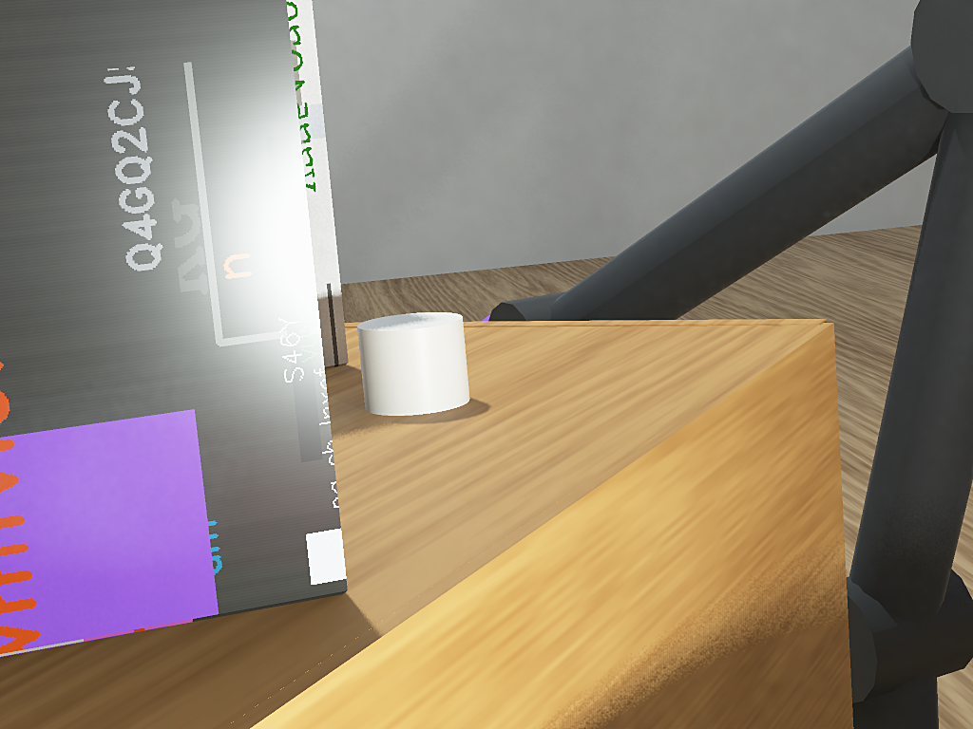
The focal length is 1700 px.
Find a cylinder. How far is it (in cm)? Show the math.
Pixel: (413, 364)
Edges: (361, 369), (466, 359)
Apparent span = sqrt((466 - 361)^2 + (369 - 359)^2) = 105 px
True span: about 2.9 cm
Depth = focal length * true span / apparent span = 1700 * 2.9 / 105 = 47.0 cm
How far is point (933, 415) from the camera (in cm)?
74.7
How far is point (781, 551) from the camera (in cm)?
49.3
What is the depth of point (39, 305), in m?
0.283
